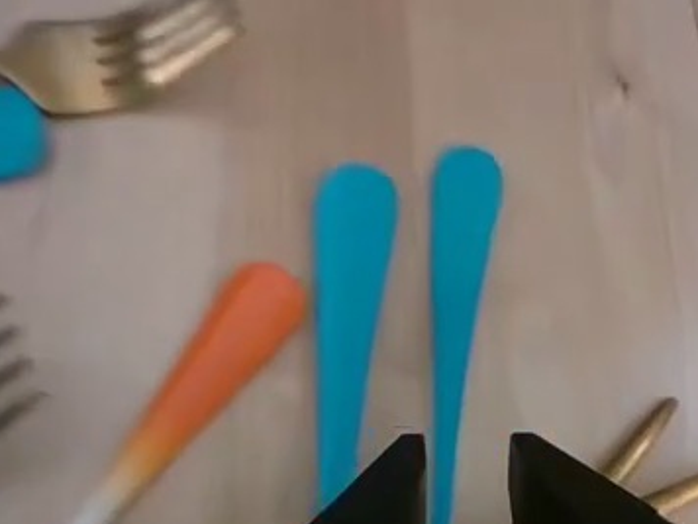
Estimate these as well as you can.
**Which direction along each gripper axis, and how far, to get the fingertips on the orange handle at (214, 371)? I need it in centimeters. Positive means left and up and forward.**
[+5.0, +0.6, +2.5]

